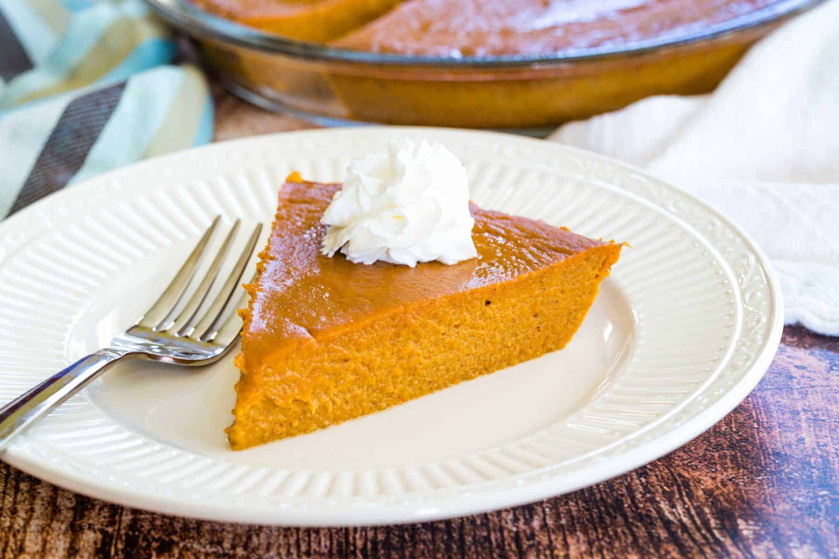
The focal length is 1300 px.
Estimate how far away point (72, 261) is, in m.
0.398
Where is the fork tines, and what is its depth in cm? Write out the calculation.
Location: (216, 309)
Edge pixels: (175, 336), (257, 224)
Size in pixels = √((257 − 175)² + (336 − 224)²) = 139 px
True size ≈ 4.1 cm
Depth = focal length × true size / size in pixels = 1300 × 4.1 / 139 = 38.3 cm
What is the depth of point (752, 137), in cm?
46.7
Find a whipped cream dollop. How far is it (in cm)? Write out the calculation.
Location: (402, 207)
Edge pixels: (322, 222), (468, 194)
Size in pixels = √((468 − 322)² + (222 − 194)²) = 149 px
True size ≈ 4.2 cm
Depth = focal length × true size / size in pixels = 1300 × 4.2 / 149 = 36.6 cm
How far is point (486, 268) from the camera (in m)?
0.369
